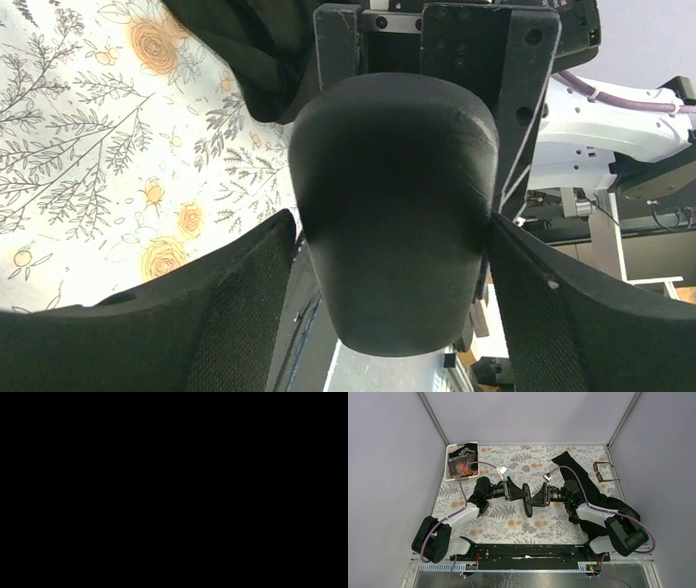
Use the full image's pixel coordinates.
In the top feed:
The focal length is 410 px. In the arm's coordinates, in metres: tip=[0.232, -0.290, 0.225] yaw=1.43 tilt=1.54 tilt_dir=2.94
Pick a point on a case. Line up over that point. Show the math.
Case: at (391, 122)
Going straight down, the gripper lands at: (21, 293)
Gap right in the picture ~ -0.047 m (measured in the arm's xy plane; from this camera angle, the point appears right of the landing spot)
Gap up in the picture ~ -0.002 m
Picture right, in the arm's axes = (cos(yaw), sin(yaw)) = (cos(1.43), sin(1.43)) = (0.140, 0.990)
Picture up, in the arm's axes = (-sin(yaw), cos(yaw)) = (-0.990, 0.140)
Move = gap right * picture right + gap up * picture up = -0.047 * (0.140, 0.990) + (-0.002) * (-0.990, 0.140) = (-0.005, -0.047) m
Goal = tip + move = (0.232, -0.290) + (-0.005, -0.047) = (0.227, -0.337) m
Distance to move = sqrt((-0.005)**2 + (-0.047)**2) = 0.047 m
Lined up before moving (within 0.02 m)? 0.047 >= 0.02, so no
